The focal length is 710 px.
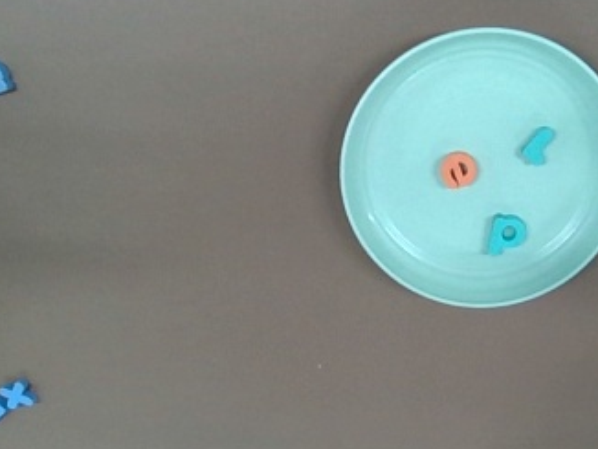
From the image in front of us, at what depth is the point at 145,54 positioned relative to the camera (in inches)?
20.60

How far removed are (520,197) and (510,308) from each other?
0.093m

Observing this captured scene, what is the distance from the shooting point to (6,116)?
56.0 centimetres

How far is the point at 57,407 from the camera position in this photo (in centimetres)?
64.4

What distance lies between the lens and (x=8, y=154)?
0.570 m

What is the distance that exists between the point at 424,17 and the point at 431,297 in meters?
0.197

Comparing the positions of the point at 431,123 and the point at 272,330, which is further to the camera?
the point at 272,330

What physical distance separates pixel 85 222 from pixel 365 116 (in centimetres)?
24.0

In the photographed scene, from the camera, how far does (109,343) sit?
61.1 cm

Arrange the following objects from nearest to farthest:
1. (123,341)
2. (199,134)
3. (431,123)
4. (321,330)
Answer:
(431,123) → (199,134) → (321,330) → (123,341)

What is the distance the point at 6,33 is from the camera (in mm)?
538

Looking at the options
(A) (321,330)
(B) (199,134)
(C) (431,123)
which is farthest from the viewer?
(A) (321,330)

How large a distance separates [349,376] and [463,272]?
134mm

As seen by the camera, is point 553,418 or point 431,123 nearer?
point 431,123

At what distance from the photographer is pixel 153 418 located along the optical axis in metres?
0.629

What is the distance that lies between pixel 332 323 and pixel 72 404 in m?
0.247

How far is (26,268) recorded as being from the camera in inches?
23.68

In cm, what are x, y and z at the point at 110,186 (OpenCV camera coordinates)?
(-14.0, -2.8, 56.3)

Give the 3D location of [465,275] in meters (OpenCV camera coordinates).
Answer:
(0.124, 0.039, 0.520)

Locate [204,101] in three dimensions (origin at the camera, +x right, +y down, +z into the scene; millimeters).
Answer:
(-66, -87, 526)

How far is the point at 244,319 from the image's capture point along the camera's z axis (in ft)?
1.904

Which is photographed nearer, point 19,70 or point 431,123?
point 431,123

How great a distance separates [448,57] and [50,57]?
28.3 centimetres
